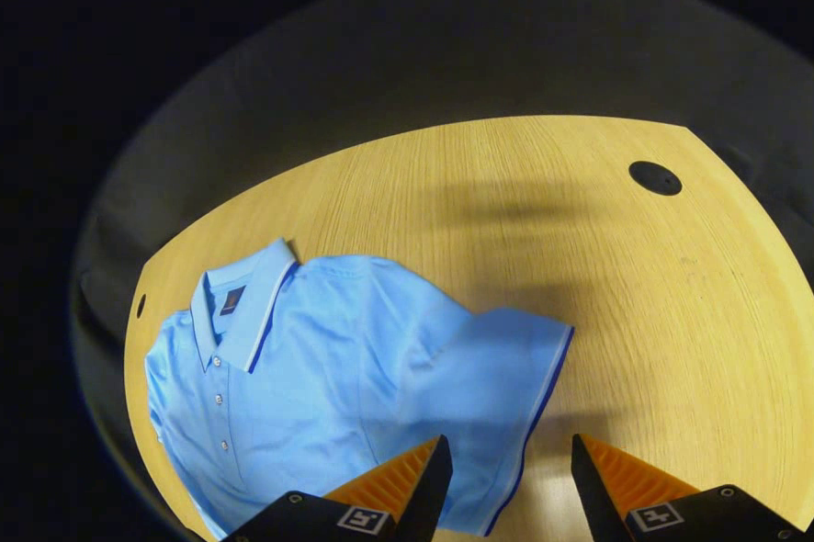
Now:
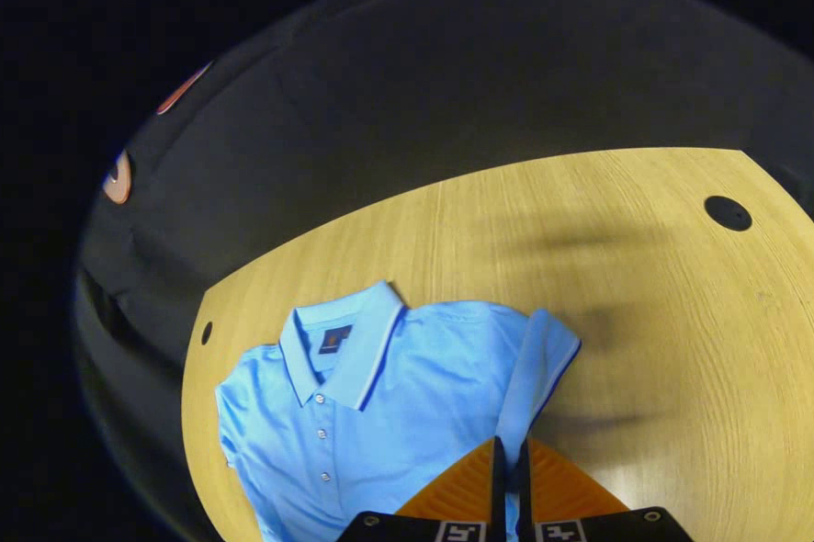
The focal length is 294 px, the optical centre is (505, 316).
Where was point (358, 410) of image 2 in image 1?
[248, 372]
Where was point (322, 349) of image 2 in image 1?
[222, 311]
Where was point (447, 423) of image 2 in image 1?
[323, 386]
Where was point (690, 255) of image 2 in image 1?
[602, 215]
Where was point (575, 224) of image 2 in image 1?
[479, 181]
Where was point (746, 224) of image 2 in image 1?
[675, 190]
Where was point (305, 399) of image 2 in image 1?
[206, 363]
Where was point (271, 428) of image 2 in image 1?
[182, 396]
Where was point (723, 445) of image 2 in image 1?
[634, 425]
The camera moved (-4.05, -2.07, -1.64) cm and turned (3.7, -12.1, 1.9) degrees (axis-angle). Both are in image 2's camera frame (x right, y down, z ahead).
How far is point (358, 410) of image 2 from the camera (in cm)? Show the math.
Match in image 1: (248, 372)
Lens distortion: too large to triangulate
Estimated depth ≈ 21.5 cm
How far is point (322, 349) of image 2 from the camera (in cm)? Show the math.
Match in image 1: (222, 311)
Lens distortion: too large to triangulate
Estimated depth ≈ 25.3 cm
